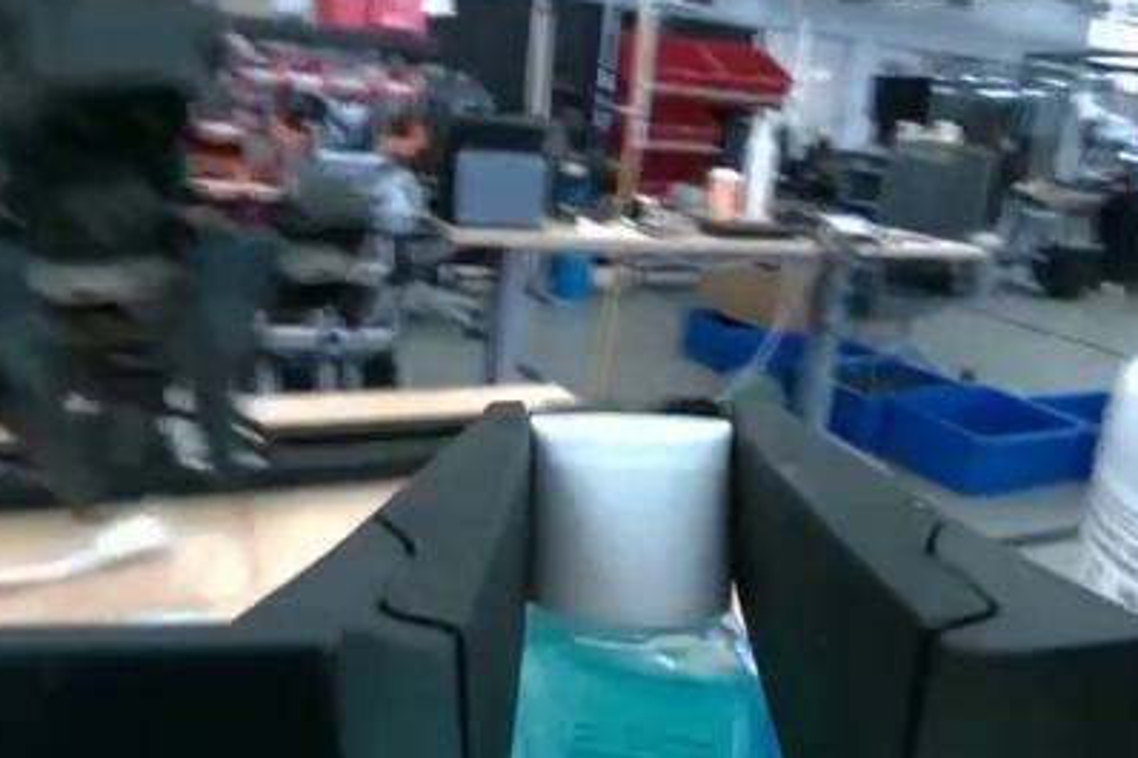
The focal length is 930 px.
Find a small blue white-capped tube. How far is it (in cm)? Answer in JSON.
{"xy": [621, 519], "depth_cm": 9.8}
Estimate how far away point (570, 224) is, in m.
2.47
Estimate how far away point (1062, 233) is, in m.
5.57
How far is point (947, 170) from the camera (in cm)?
361.6
